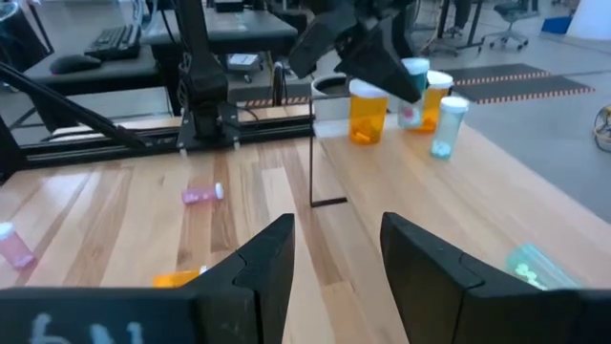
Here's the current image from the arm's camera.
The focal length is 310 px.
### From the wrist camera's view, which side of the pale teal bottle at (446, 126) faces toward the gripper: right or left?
left

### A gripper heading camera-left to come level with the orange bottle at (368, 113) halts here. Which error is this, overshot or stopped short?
overshot

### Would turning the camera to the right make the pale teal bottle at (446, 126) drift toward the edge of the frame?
no

